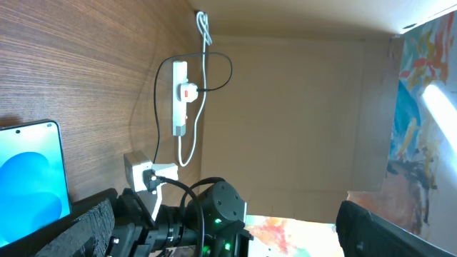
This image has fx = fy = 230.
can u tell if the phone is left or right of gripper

left

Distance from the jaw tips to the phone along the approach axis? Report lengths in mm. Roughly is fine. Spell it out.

one hundred six millimetres

